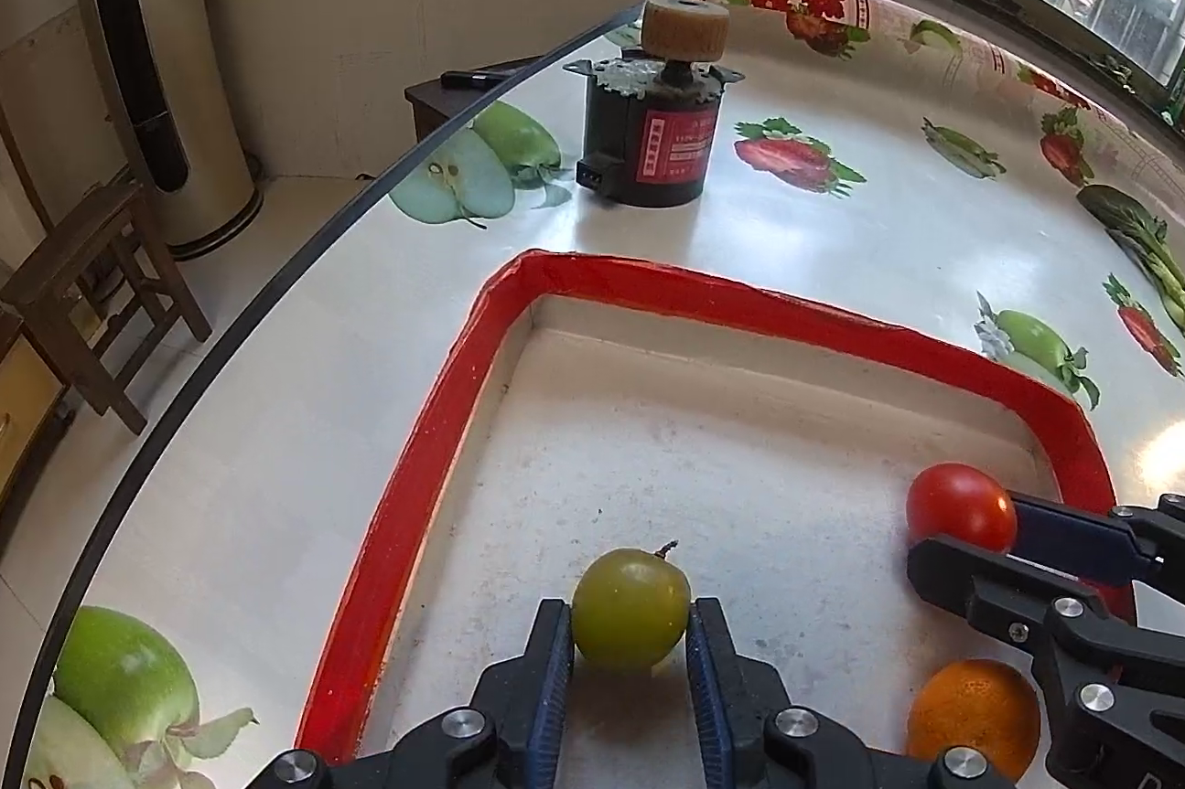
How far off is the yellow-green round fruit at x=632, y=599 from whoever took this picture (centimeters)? 11.1
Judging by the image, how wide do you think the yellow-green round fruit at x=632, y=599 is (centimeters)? 2.4
